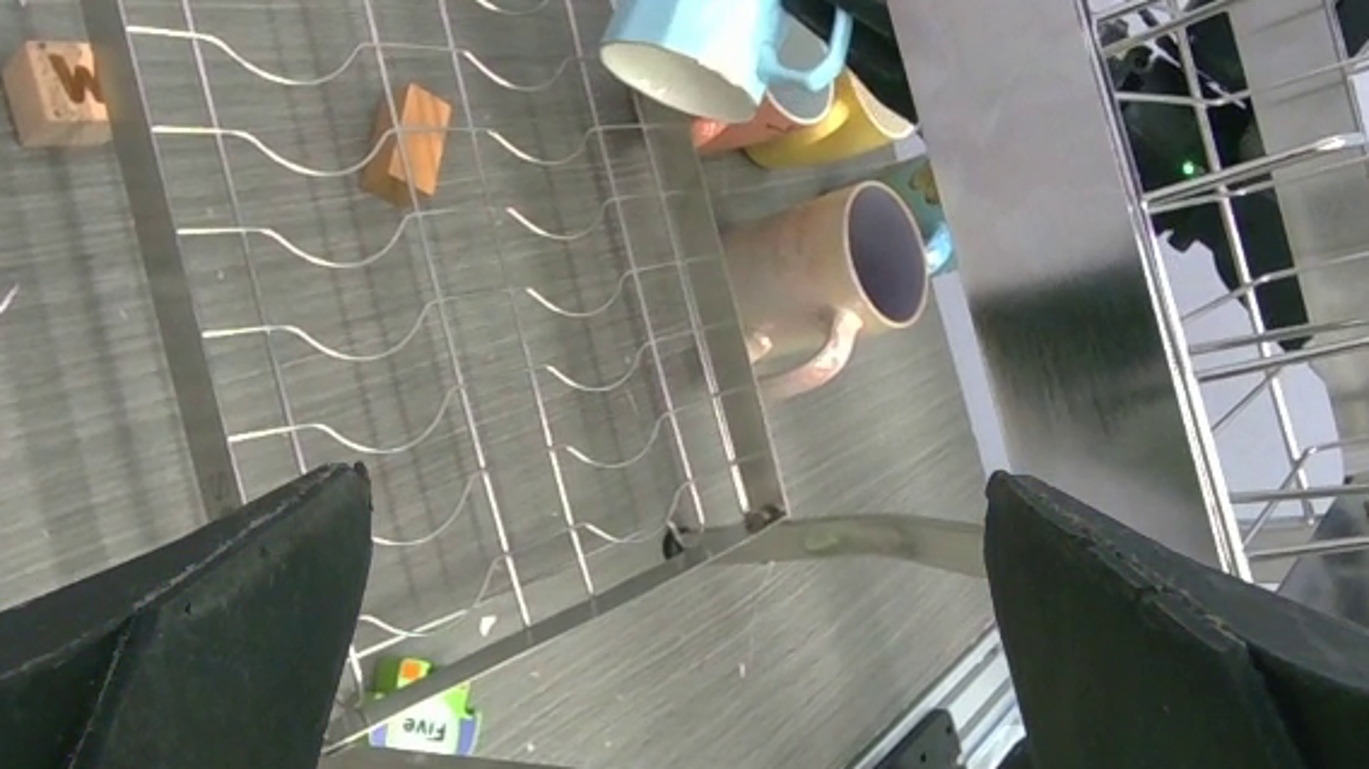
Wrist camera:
Would a line sliding down from the top of the photo reach the cup before the light blue mug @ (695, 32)? No.
If rows were numbered upward starting from the bottom edge, which of the light blue mug or the cup would be in a higher-numbered row? The light blue mug.
